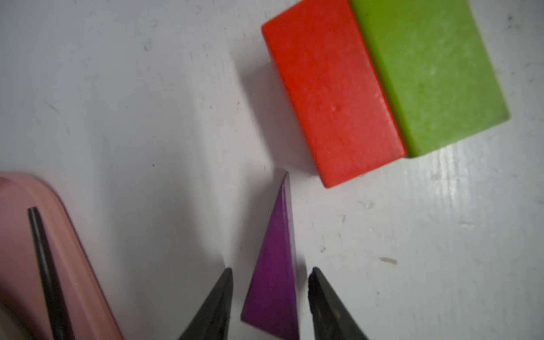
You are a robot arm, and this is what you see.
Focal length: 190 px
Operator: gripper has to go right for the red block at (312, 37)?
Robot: yes
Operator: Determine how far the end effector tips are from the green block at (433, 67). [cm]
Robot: 10.1
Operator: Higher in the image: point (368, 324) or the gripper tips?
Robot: the gripper tips
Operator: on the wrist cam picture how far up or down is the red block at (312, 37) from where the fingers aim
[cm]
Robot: up: 9.5
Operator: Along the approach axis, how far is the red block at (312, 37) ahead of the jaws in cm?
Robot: 1.3
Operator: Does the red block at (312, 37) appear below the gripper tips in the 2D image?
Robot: no
